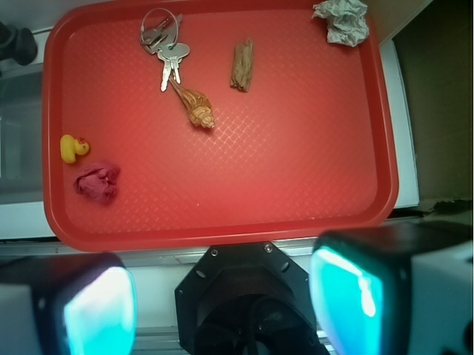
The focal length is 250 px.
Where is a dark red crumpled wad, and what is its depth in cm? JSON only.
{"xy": [97, 182], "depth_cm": 27.0}
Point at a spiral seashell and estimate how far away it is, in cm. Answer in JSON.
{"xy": [198, 108], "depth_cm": 27.0}
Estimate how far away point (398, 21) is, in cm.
24.5
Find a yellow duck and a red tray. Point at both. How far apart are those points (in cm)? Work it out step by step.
Yellow duck: at (72, 148), depth ≈ 26.8 cm
Red tray: at (296, 185), depth ≈ 28.0 cm
Offset across the image ≈ 25.7 cm
Depth offset = 28.0 - 26.8 = 1.2 cm
Total distance = √(offset across the image² + depth offset²) = √(25.7² + 1.2²) = 25.7 cm
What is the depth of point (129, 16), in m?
0.28
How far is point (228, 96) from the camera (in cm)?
28.5
